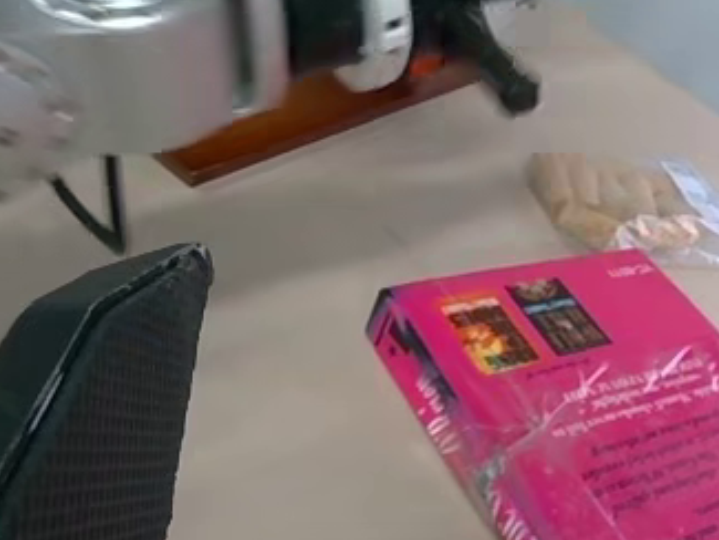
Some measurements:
(1) Are the camera and the spot at (138, 346) separated by more than 3 centimetres? True or false?
Solution: True
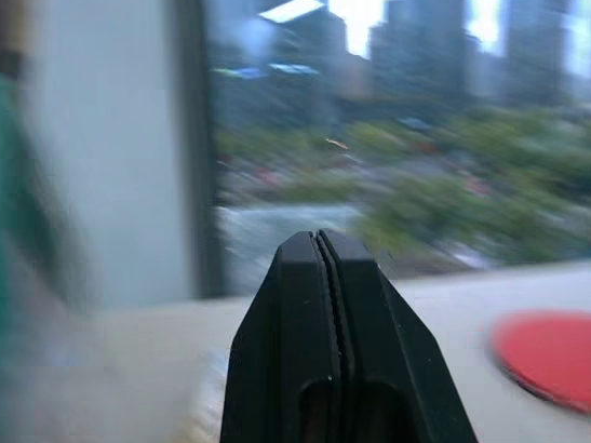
(2) Are the camera and the spot at (353, 257) separated by more than 4 centimetres? True or false?
Solution: True
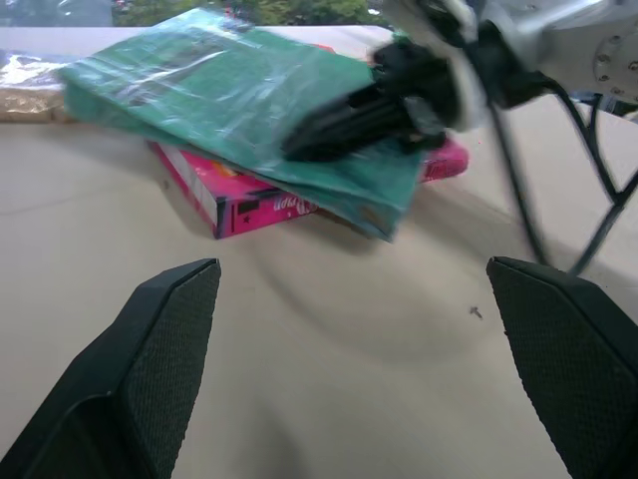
(3) Are the camera and the spot at (385, 164) separated by more than 50 centimetres? True or false?
Solution: False
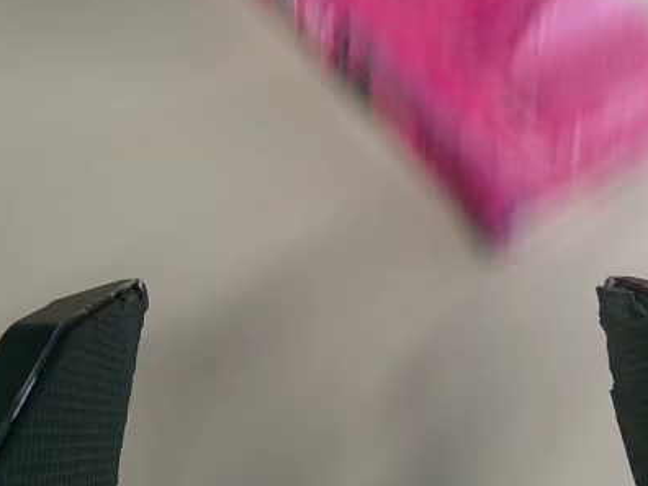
(4) Are the camera and the spot at (372, 403) separated by more than 10 centimetres? True or false?
Solution: True
